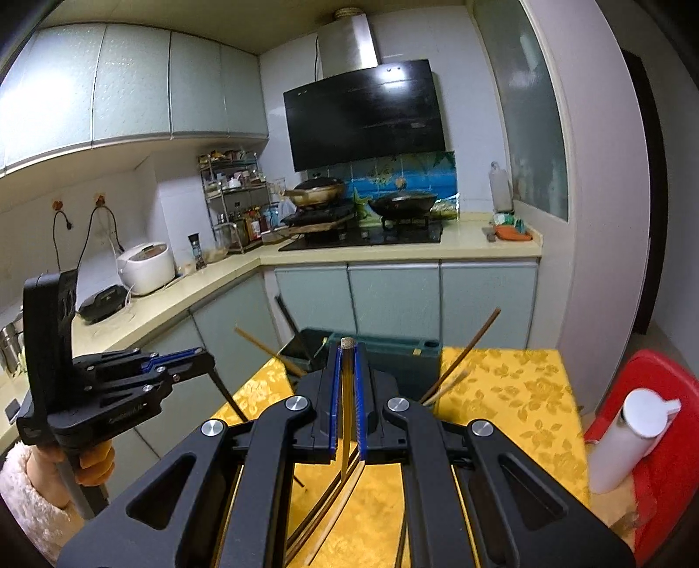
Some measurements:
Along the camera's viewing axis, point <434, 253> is 93.5 centimeters out.
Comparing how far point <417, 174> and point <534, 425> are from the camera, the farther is point <417, 174>.
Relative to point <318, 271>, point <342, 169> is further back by 34.1 centimeters.
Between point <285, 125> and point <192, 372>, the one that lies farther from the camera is point <285, 125>.
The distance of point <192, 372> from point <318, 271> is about 96.9 centimeters.
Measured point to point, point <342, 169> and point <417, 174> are 43.8 centimeters apart.
